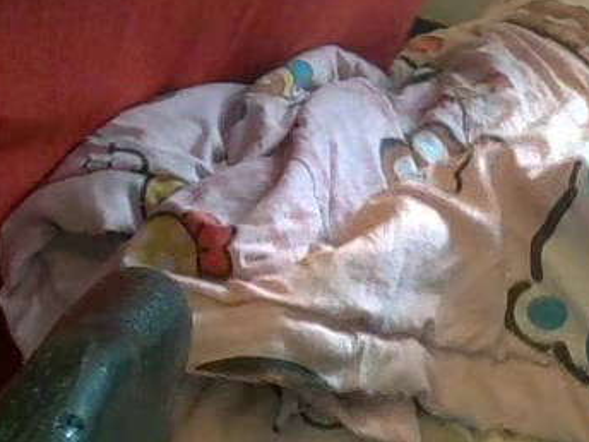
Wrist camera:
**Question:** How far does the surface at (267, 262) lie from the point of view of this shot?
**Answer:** 42.6 cm.

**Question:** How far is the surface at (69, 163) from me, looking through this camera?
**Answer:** 49.6 cm.

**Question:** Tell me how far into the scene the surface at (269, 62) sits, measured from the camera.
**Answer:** 65.9 cm.

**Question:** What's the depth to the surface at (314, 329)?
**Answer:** 41.2 cm.

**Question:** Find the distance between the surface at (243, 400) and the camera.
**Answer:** 44.3 cm.

